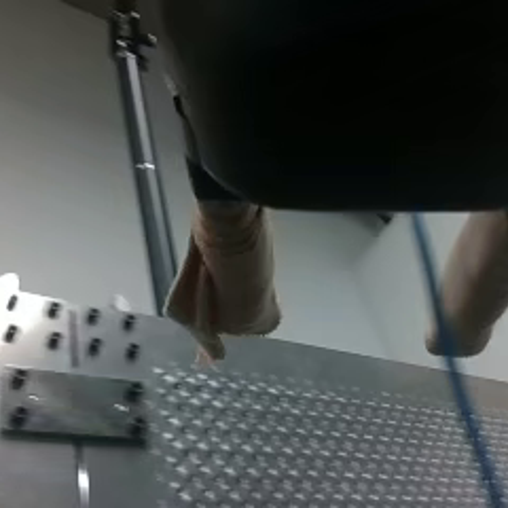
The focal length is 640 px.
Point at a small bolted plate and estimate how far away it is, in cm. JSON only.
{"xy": [58, 405], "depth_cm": 44.4}
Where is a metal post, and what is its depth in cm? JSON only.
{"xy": [128, 37], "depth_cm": 91.0}
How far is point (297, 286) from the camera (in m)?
1.898
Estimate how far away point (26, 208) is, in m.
1.523
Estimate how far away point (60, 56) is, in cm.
207.1
